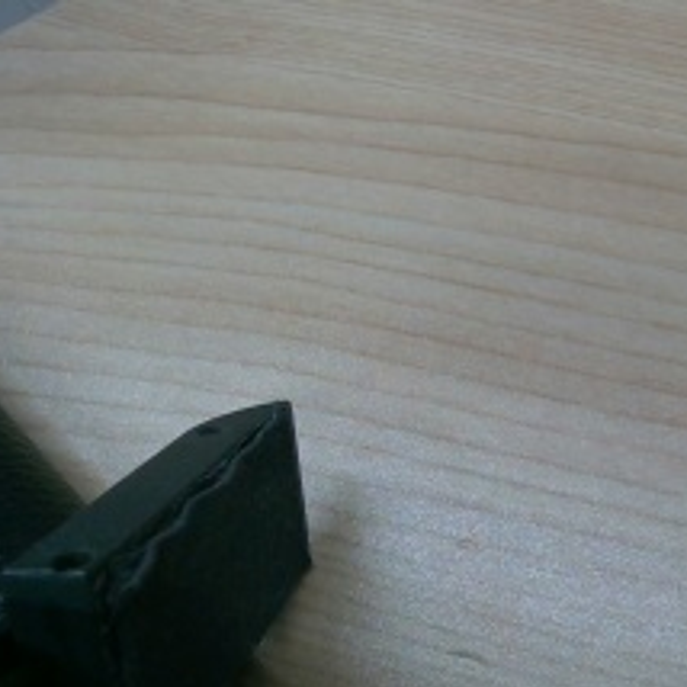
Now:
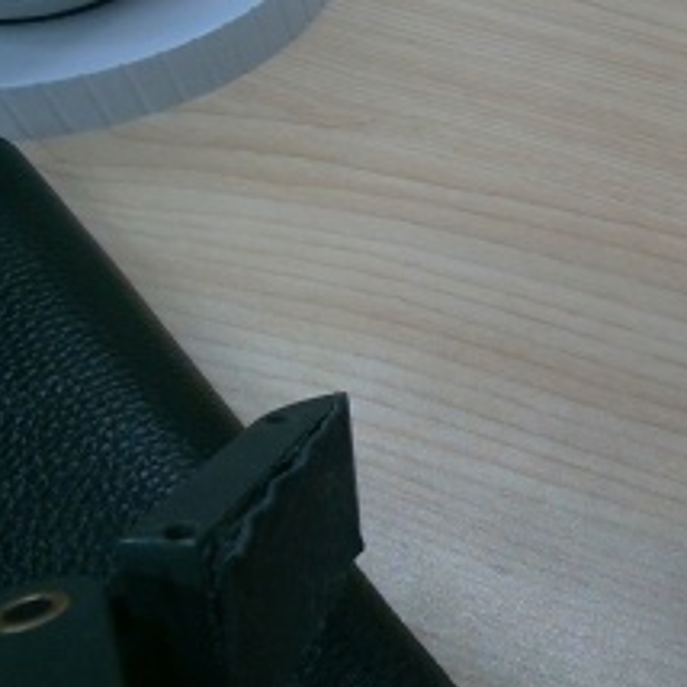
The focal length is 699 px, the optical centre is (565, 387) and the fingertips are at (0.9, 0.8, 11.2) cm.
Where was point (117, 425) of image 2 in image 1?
out of view
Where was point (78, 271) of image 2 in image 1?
out of view
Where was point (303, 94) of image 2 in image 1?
[152, 12]
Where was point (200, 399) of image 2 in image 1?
[3, 453]
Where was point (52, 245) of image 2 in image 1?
out of view
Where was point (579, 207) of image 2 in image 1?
[532, 128]
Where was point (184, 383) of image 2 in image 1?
out of view
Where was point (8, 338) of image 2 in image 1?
out of view
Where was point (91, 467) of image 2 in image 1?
out of view
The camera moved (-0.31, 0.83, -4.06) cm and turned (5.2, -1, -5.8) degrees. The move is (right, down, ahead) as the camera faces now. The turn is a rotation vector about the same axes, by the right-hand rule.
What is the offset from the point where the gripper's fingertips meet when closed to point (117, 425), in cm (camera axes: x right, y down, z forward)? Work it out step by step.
Match in image 1: out of view, so can't triangulate
Estimated depth ≈ 12.2 cm
Right of the camera = (x - centre x) × depth / focal length = (117 - 565) × 12.2 / 699 = -7.8 cm
Down from the camera = (y - centre y) × depth / focal length = (425 - 387) × 12.2 / 699 = 0.7 cm
From the fingertips = (right, down, depth) - fingertips = (-7.8, 0.7, 12.2) - (0.9, 0.8, 11.2) = (-8.7, -0.1, 1.0) cm
Would the fingertips close on that exact spot? no
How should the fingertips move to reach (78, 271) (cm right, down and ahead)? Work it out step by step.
Match in image 1: out of view, so can't triangulate
Estimated depth ≈ 14.2 cm
Right of the camera = (x - centre x) × depth / focal length = (78 - 565) × 14.2 / 699 = -9.9 cm
Down from the camera = (y - centre y) × depth / focal length = (271 - 387) × 14.2 / 699 = -2.4 cm
From the fingertips = (right, down, depth) - fingertips = (-9.9, -2.4, 14.2) - (0.9, 0.8, 11.2) = (-10.8, -3.2, 3.0) cm
Would the fingertips close on that exact spot? no
